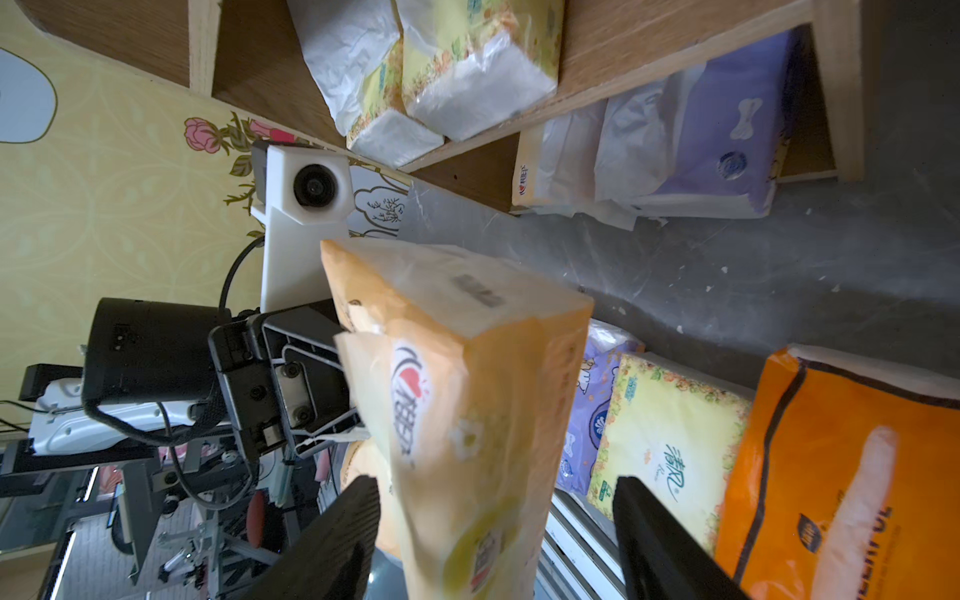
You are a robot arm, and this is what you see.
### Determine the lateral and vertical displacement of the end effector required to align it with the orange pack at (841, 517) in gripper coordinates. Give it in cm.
15.9 right, 6.3 down

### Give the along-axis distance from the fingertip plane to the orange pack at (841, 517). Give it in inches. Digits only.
1.4

